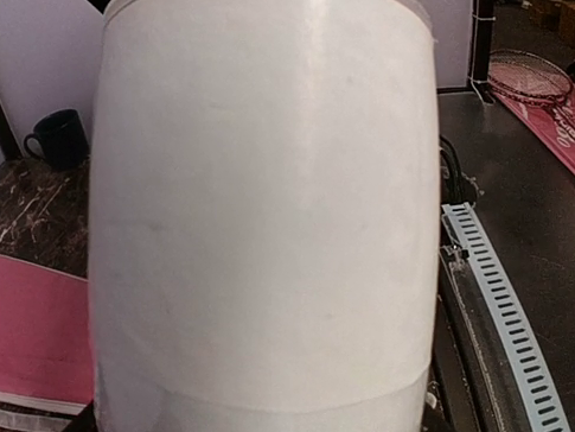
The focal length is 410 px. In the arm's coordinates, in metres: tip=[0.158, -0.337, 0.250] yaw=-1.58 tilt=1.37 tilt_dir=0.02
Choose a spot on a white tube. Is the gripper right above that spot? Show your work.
White tube: pixel (263, 217)
Going straight down, the gripper lands at: (254, 403)
Error right in the picture ≈ 0.009 m
Error up in the picture ≈ -0.010 m, after correcting for the viewing angle (in raw pixels, the point is above the landing spot)
Picture right, in the arm's axes = (cos(yaw), sin(yaw)) = (cos(-1.58), sin(-1.58)) = (-0.009, -1.000)
Picture up, in the arm's axes = (-sin(yaw), cos(yaw)) = (1.000, -0.009)
Move = error right × picture right + error up × picture up = 0.009 × (-0.009, -1.000) + (-0.010) × (1.000, -0.009) = (-0.010, -0.009) m
New position = tip + move = (0.158, -0.337) + (-0.010, -0.009) = (0.148, -0.346) m
Distance to move = √((-0.010)² + (-0.009)²) = 0.013 m
Lined up (within 0.02 m)? 0.013 < 0.02, so yes
